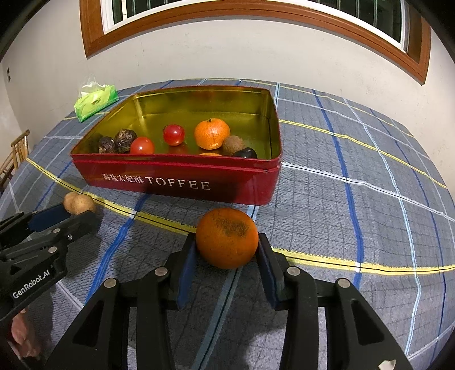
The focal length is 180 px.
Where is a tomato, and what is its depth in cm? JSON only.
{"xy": [173, 133], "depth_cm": 19.7}
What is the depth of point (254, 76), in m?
0.502
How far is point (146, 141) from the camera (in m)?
0.182
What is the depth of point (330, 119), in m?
0.277
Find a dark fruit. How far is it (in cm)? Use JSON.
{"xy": [124, 139], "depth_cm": 19.8}
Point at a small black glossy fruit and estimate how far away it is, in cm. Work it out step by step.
Pixel: (248, 152)
Edges: (235, 152), (256, 153)
Apparent span = sqrt((256 - 235)**2 + (153 - 152)**2) = 21 px
Physical span ~ 2.1 cm
Distance = focal length * physical span / apparent span = 180 * 2.1 / 21 = 18.0 cm
